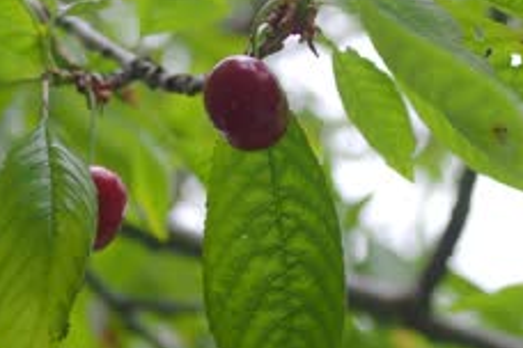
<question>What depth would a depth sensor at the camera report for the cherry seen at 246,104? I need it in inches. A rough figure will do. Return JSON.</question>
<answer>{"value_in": 17}</answer>
